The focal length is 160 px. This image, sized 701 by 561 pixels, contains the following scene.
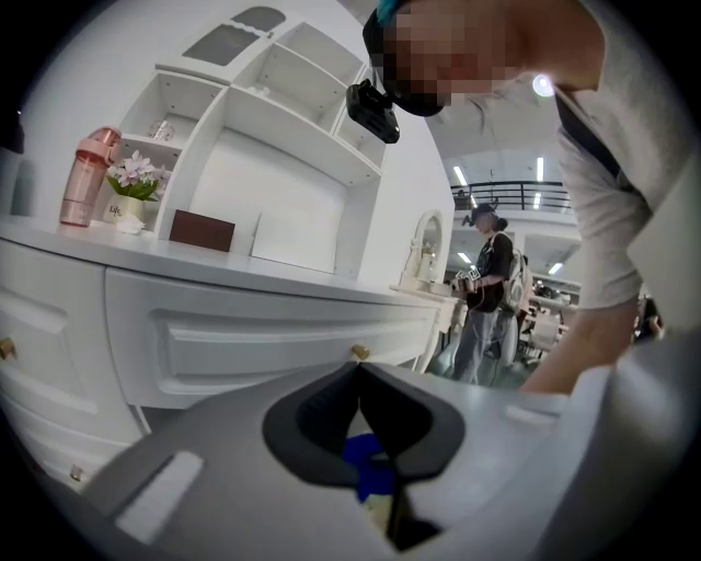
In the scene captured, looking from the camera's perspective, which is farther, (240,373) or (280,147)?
(280,147)

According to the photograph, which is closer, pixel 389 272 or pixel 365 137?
pixel 365 137

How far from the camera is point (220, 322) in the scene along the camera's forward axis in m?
0.129

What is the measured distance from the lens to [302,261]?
2.509 ft

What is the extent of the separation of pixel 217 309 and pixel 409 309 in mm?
327

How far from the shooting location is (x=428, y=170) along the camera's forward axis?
1397 millimetres

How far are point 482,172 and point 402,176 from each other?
475.7cm

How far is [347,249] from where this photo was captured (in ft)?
2.628

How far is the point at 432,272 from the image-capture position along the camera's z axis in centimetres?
167.2

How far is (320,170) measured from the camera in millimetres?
739

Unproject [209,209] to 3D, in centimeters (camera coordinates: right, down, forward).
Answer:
(-55.4, -28.0, 48.5)

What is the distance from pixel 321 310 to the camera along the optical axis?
20.0cm

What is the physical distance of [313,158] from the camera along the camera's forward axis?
648 millimetres

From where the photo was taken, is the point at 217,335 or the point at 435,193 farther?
the point at 435,193

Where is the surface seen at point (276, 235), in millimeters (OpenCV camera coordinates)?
(-337, -207, 667)

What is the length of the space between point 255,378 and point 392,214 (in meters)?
1.219

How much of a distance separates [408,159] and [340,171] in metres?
0.826
